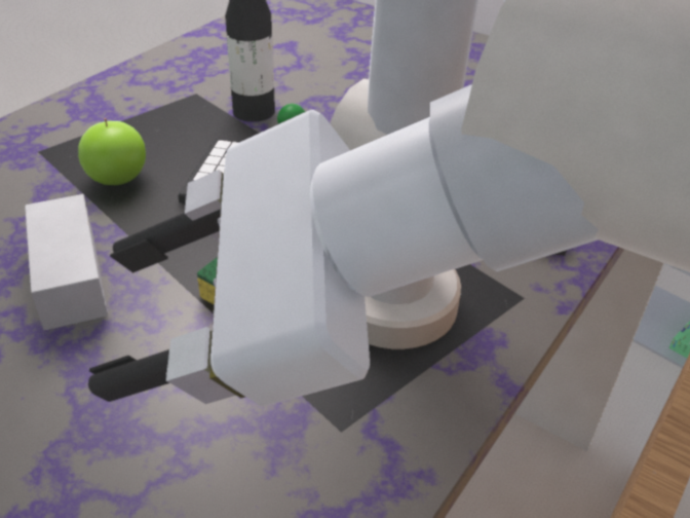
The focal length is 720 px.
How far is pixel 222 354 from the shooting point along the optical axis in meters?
0.281

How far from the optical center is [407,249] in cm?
27.8

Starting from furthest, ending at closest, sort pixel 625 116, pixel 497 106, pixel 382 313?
pixel 382 313, pixel 497 106, pixel 625 116

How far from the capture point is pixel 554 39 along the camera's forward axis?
238mm

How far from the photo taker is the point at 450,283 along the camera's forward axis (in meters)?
0.686

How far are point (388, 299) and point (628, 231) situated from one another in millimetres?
416

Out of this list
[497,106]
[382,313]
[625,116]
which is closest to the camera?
[625,116]

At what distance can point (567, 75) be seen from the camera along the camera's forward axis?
0.771 feet

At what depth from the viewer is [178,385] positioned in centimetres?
30.3

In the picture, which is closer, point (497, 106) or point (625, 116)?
point (625, 116)

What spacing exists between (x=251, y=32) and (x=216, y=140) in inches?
5.60

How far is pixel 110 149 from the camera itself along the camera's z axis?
0.810 meters

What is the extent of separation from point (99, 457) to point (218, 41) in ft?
2.670

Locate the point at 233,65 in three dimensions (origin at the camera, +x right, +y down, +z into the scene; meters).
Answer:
(-0.147, -0.254, 0.940)

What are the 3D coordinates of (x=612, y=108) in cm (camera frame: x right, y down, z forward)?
(8.3, -4.7, 22.9)

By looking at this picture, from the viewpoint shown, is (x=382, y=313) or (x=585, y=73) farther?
(x=382, y=313)

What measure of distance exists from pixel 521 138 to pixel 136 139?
667 millimetres

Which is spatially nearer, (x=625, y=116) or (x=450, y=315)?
(x=625, y=116)

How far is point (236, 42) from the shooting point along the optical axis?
0.915m

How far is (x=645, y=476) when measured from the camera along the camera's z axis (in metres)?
0.359

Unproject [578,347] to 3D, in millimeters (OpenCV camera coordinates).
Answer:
(465, 177, 1466)

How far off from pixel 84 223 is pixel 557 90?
58.6 cm

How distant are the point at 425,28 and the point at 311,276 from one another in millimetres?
287
